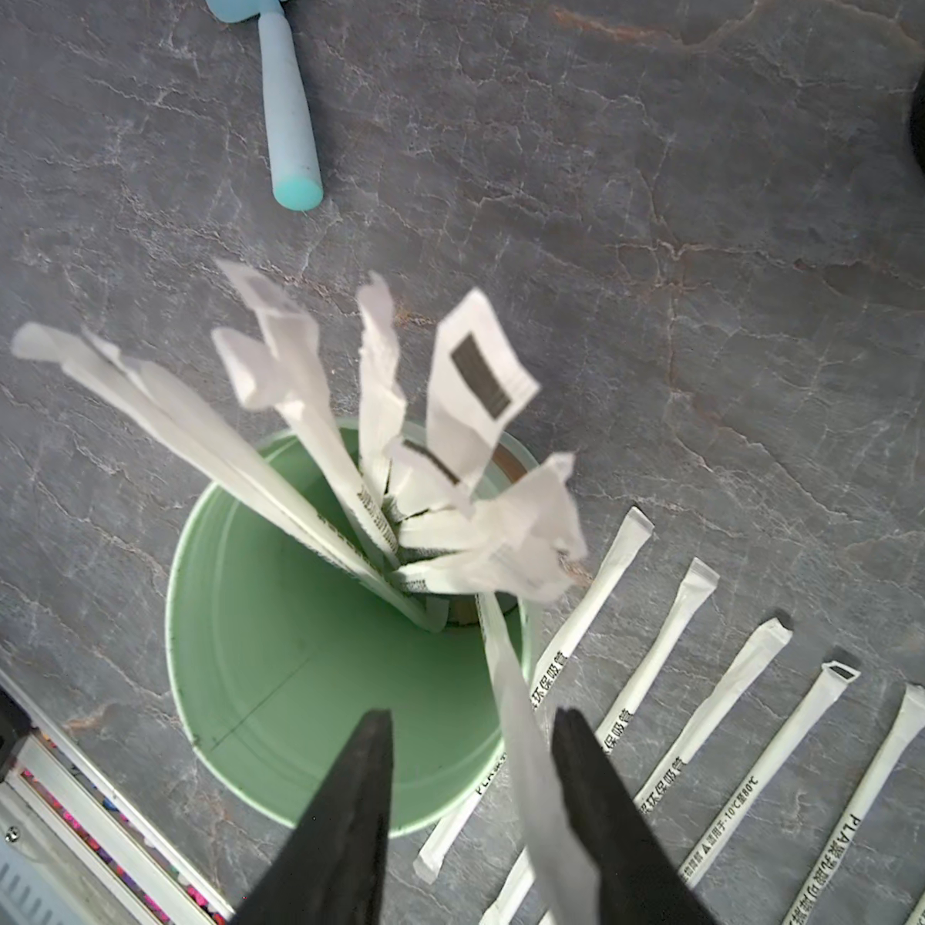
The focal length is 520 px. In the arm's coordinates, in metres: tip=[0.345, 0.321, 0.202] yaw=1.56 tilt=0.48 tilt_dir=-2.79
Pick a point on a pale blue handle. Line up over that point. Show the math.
Pale blue handle: pixel (290, 129)
Where the gripper would land: (531, 546)
Gap right in the picture ≈ -0.126 m
Gap up in the picture ≈ 0.204 m
Picture right, in the arm's axes = (cos(yaw), sin(yaw)) = (cos(1.56), sin(1.56)) = (0.011, 1.000)
Picture up, in the arm's axes = (-sin(yaw), cos(yaw)) = (-1.000, 0.011)
Move = gap right × picture right + gap up × picture up = -0.126 × (0.011, 1.000) + 0.204 × (-1.000, 0.011) = (-0.205, -0.124) m
New position = tip + move = (0.345, 0.321) + (-0.205, -0.124) = (0.140, 0.197) m
Distance to move = √((-0.205)² + (-0.124)²) = 0.240 m
Lined up to begin with (within 0.02 m)? 0.240 ≥ 0.02, so no
